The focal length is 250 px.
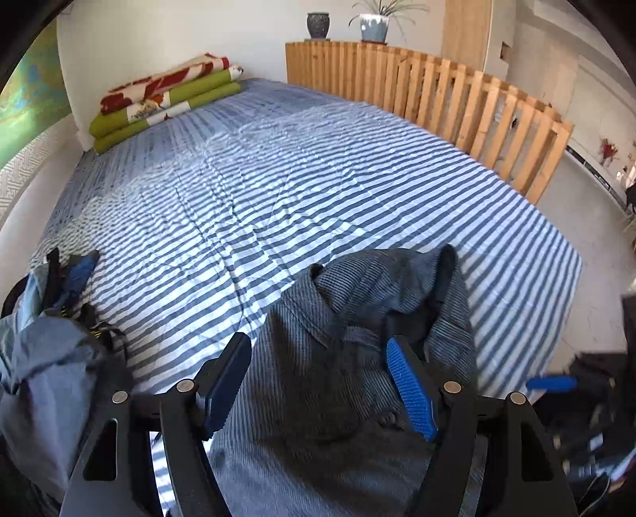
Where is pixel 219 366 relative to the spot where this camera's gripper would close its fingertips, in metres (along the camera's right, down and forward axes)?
(-0.036, 0.000, -0.051)

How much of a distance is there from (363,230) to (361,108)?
0.604m

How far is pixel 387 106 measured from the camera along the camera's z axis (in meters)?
0.804

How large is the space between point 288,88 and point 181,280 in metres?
1.079

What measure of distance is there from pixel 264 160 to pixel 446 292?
1.352 ft

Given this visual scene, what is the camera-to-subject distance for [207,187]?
16.14 inches

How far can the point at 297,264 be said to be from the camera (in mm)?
303

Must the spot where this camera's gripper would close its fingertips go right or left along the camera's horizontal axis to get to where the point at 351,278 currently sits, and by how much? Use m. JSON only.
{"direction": "right", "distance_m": 0.034}

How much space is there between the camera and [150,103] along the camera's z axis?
0.843 meters

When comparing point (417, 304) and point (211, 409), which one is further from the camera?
point (417, 304)

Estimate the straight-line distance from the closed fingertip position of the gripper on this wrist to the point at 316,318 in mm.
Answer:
98

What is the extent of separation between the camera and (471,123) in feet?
1.706

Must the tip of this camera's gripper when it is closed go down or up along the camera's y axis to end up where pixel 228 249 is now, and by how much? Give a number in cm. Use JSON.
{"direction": "up", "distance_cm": 6.3}

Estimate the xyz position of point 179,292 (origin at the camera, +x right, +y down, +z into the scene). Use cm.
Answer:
(-17.8, 2.8, 28.0)

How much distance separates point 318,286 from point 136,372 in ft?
0.802

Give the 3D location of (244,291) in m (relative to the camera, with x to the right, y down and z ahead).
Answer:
(-0.088, 0.025, 0.281)

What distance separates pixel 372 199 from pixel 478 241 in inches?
7.42

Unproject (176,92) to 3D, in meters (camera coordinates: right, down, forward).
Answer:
(-0.741, -0.930, 0.867)

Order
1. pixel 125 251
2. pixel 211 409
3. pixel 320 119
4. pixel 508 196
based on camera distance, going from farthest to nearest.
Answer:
pixel 320 119 → pixel 508 196 → pixel 125 251 → pixel 211 409

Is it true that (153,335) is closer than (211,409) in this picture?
No

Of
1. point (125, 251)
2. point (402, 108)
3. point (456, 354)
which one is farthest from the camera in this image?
point (402, 108)

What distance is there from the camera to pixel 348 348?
23.5 centimetres

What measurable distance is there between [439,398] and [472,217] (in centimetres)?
40.4

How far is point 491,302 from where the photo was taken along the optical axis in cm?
26.7

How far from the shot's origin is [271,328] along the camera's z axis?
22.3 centimetres

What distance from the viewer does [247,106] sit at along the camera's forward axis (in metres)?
0.763

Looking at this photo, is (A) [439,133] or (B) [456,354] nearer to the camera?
(B) [456,354]
